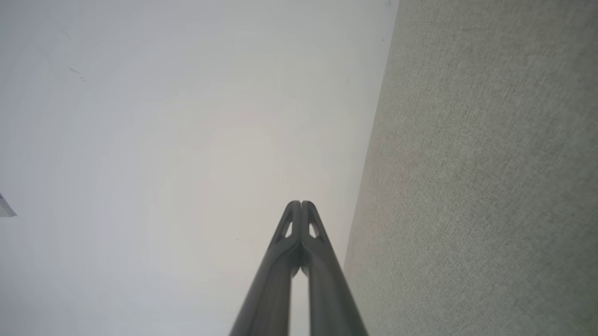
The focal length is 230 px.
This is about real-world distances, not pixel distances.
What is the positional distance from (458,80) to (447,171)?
7.3cm

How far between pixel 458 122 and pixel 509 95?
0.045 m

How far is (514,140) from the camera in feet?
0.436

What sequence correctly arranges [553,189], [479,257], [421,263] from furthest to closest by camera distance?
[421,263], [479,257], [553,189]

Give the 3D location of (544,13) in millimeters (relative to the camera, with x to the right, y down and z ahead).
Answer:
(129, -82, 112)

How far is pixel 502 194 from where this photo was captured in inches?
5.55

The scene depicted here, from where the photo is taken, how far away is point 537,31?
4.58 inches

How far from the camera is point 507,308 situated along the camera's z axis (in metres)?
0.137

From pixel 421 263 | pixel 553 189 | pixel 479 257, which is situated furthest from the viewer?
pixel 421 263

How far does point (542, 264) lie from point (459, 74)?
13.8cm

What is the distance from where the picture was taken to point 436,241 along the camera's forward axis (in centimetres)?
20.5

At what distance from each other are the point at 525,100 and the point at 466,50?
0.217 ft

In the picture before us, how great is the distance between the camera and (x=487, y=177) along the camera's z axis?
0.152m

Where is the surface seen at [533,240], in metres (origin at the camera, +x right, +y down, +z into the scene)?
(0.130, 0.040, 0.122)

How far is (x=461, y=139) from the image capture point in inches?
6.93

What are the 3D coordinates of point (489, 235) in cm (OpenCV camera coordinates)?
(12.8, 4.6, 15.1)

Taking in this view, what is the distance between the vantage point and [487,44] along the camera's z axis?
0.150 meters

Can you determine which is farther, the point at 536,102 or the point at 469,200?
the point at 469,200

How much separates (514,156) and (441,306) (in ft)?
0.472

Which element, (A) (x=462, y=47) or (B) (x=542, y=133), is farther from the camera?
(A) (x=462, y=47)

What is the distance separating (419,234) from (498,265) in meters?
0.084

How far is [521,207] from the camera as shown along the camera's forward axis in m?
0.129
